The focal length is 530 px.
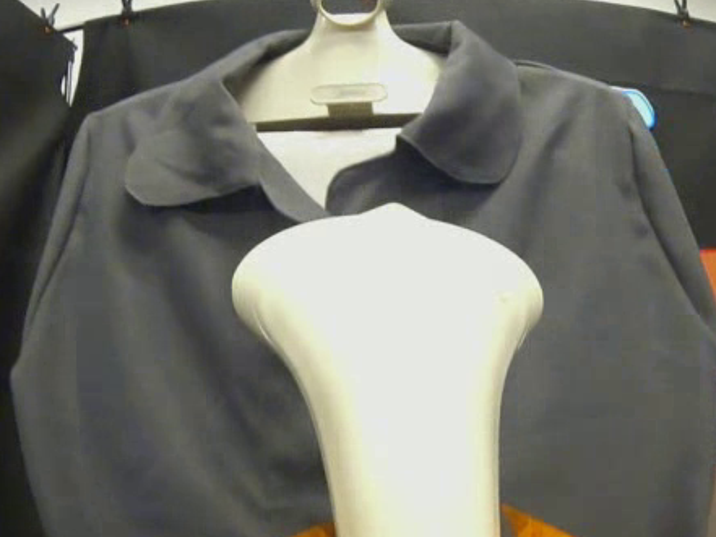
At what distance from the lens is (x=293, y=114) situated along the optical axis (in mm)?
340

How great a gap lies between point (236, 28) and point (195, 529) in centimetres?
119.9

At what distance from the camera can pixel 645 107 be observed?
40.96 inches

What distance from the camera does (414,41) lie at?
0.373m

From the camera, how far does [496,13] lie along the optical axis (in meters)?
1.108

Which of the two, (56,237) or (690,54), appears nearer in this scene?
(56,237)

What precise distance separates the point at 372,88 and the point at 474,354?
0.868ft

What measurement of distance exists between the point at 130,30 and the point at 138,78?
20.3 cm

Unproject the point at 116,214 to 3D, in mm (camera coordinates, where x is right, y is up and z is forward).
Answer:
(-155, 40, 313)

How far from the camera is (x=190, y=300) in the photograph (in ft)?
0.983

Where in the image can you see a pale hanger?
[345, 73]

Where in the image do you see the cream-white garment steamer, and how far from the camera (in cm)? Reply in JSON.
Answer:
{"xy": [396, 373], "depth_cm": 12.0}

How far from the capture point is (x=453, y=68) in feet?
1.009

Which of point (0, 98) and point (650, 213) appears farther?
point (0, 98)

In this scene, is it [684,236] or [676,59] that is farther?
[676,59]

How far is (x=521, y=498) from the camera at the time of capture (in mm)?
260

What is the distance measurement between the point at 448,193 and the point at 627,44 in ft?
3.749

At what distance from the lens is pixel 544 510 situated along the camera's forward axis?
0.258 metres

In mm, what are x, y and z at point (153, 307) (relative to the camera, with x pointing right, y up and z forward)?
(-123, -25, 301)

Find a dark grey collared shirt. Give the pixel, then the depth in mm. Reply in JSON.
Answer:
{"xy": [155, 390], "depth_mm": 287}
